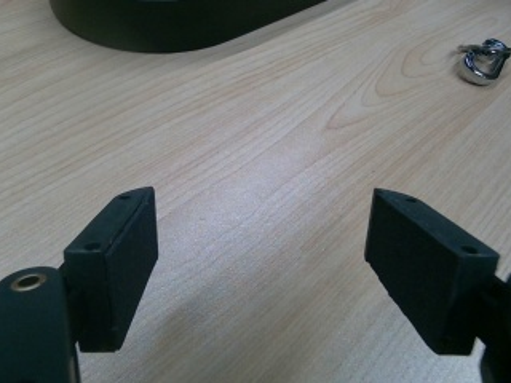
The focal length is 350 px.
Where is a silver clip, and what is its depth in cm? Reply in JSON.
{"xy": [479, 67], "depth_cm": 21.3}
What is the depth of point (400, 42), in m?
0.234
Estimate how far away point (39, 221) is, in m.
0.137
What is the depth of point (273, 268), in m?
0.131
